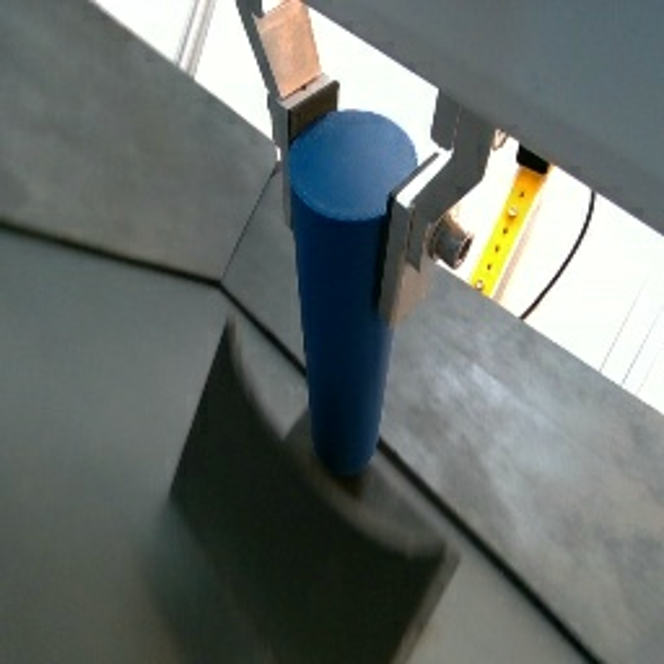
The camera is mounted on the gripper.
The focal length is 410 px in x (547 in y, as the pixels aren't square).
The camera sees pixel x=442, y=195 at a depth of 10 cm.
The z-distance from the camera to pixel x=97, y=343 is 27 cm.
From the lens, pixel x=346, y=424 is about 19 cm away.
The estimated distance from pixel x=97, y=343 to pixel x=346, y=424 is 19 cm.
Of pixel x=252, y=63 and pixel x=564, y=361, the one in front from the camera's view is pixel x=564, y=361.
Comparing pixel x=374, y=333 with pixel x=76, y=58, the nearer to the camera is pixel x=374, y=333.
